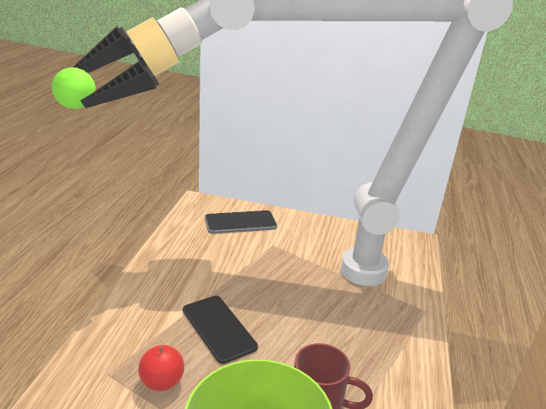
The estimated distance from the phone at pixel [220, 329] to the mug at pixel [329, 371] is 19 centimeters.
In terms of distance to the camera, between point [236, 394] and the phone at pixel [220, 329] the larger belongs to the phone at pixel [220, 329].
The camera depth at point [345, 32] is 112 centimeters.
The estimated depth of the mug at pixel [329, 371] from the camera is 75 centimeters.
Relative to the camera, point [244, 213] is deeper than point [366, 277] by 20 centimeters.
From where the picture was taken, point [82, 212] is about 244 centimeters away.
Checking point [268, 40] against point [171, 361], the one with less depth is point [171, 361].
Taking depth into account, point [345, 32] and point [171, 361] are 75 centimeters apart.
